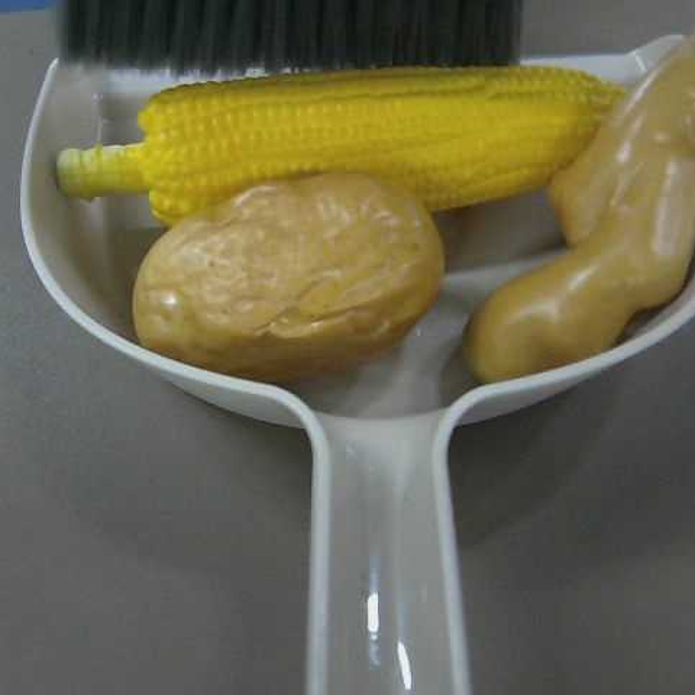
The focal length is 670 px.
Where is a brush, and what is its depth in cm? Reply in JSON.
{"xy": [204, 36], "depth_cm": 20.7}
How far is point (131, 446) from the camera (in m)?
0.226
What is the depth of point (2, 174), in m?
0.269
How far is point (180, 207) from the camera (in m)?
0.207
